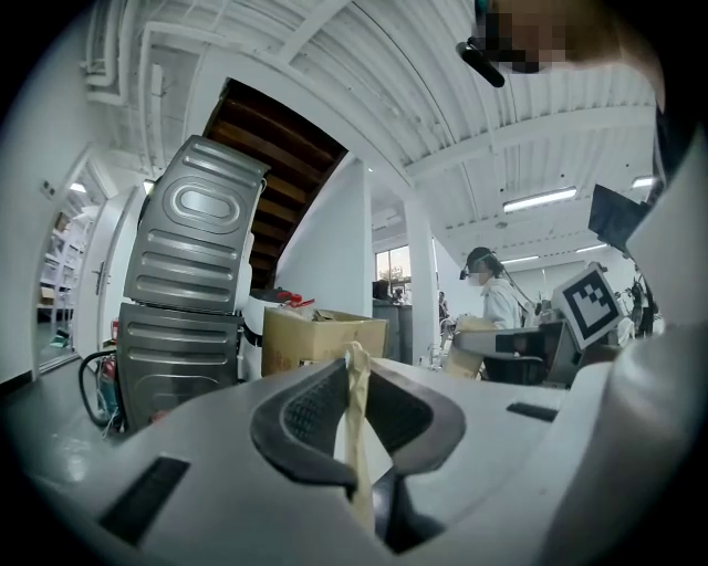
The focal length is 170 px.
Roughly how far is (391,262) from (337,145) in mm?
3372

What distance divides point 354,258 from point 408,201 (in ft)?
4.322

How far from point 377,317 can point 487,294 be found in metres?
0.878

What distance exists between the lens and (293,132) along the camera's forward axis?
1.135 metres

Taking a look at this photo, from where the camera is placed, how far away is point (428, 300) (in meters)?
1.683

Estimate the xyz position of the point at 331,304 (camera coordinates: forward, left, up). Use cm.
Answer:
(143.4, 19.4, -19.7)

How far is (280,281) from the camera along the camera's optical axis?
7.606 feet

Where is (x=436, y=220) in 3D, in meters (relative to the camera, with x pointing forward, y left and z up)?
(2.823, -1.536, 1.145)

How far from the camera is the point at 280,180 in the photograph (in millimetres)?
1502

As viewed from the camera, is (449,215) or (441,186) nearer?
(441,186)

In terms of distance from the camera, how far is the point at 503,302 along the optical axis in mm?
737

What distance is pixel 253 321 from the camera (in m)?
1.256

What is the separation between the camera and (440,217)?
2.752 meters

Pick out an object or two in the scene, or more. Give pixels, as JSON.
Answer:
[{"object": "beige strip", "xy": [355, 397]}]

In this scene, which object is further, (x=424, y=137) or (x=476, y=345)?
(x=424, y=137)

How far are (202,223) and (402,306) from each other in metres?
1.802

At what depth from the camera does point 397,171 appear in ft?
5.141
